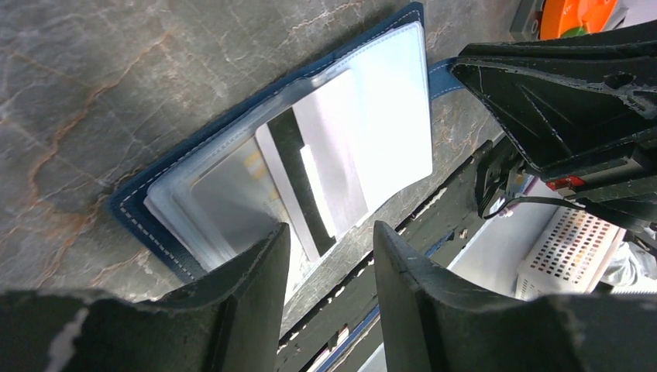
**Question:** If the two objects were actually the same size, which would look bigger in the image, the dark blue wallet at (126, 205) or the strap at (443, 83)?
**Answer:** the dark blue wallet

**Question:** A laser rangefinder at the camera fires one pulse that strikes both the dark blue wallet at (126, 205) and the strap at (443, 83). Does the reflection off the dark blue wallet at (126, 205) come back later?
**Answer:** no

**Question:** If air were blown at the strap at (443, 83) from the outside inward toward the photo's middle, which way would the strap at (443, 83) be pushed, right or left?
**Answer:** left

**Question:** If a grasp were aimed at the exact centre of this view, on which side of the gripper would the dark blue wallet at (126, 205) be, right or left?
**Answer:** left

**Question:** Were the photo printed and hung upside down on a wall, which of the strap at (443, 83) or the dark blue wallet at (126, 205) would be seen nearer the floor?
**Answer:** the strap

